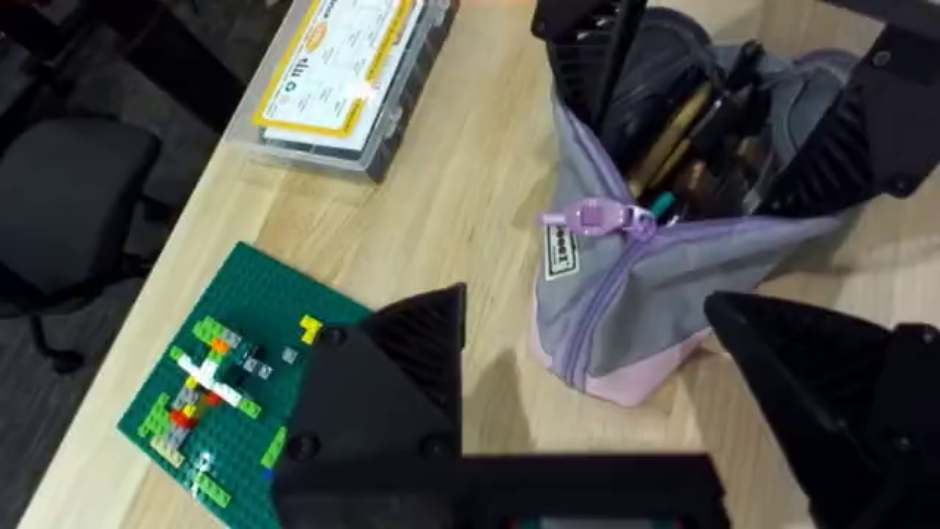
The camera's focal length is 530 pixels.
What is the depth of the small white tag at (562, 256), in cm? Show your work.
True size ≈ 2.6 cm
Endpoints: (562, 227), (562, 276)
Apparent size = 276 - 227 = 49 px
Depth = focal length * true size / apparent size = 530 * 2.6 / 49 = 28.1 cm
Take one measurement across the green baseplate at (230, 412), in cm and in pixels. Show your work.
True size ≈ 16.1 cm
Endpoints: (189, 493), (302, 275)
Apparent size = sqrt((302 - 189)^2 + (493 - 275)^2) = 246 px
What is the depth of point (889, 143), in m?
0.200
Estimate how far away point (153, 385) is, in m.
0.395
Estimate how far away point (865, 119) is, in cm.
20.2
